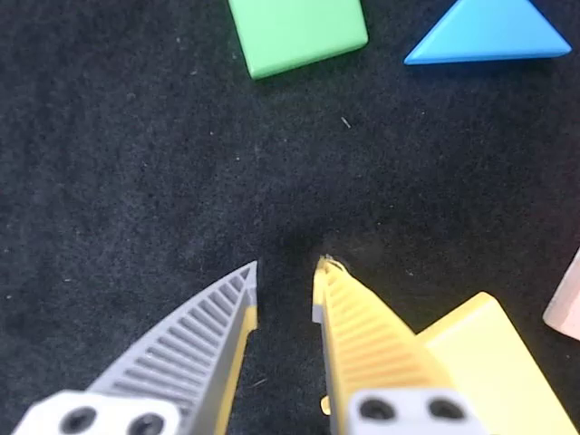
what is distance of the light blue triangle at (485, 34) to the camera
roughly 4.9 inches
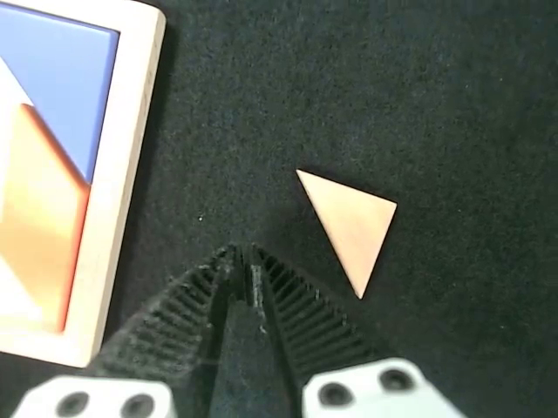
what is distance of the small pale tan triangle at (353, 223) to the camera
roughly 5.3 inches
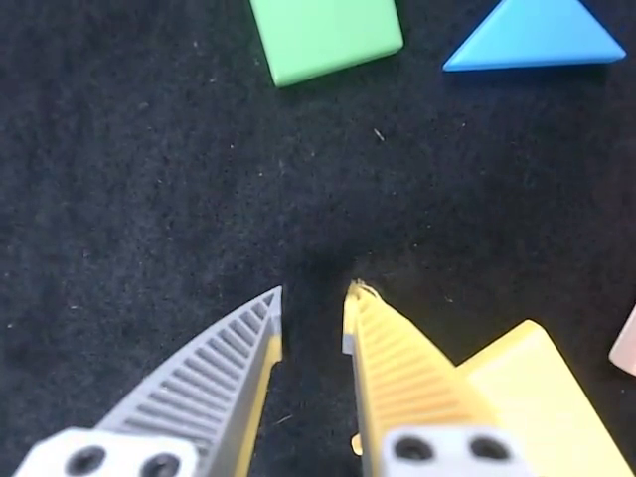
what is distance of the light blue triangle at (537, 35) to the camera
roughly 4.9 inches
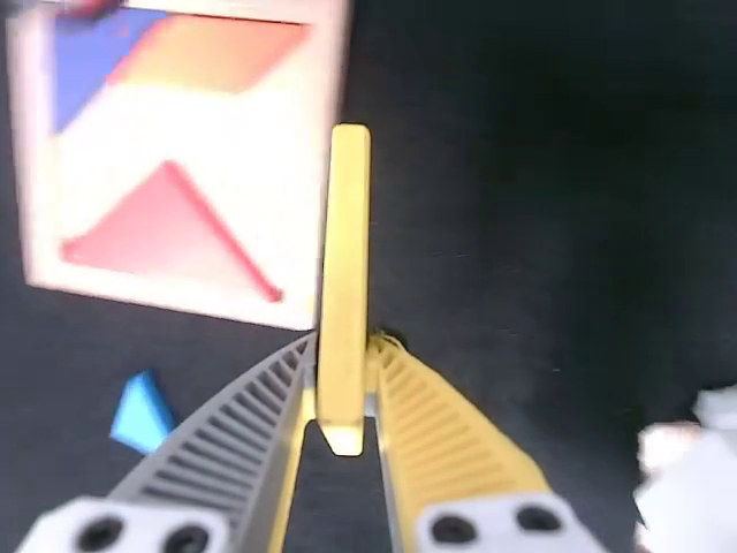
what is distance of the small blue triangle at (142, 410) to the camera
roughly 10.0 inches
